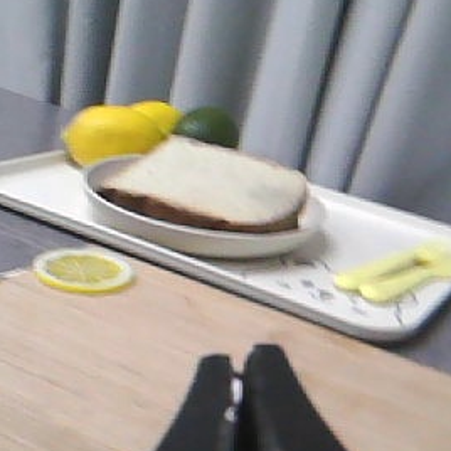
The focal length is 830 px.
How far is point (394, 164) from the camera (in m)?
0.823
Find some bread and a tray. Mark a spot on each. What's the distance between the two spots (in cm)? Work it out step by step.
Bread: pixel (196, 184), depth ≈ 61.2 cm
Tray: pixel (39, 187), depth ≈ 68.5 cm
Offset in the image plane ≈ 13.3 cm
Depth offset = 68.5 - 61.2 = 7.3 cm
Total distance = sqrt(offset in the image plane^2 + depth offset^2) = sqrt(13.3^2 + 7.3^2) = 15.2 cm
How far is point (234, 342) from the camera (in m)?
0.447
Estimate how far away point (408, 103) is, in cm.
80.0
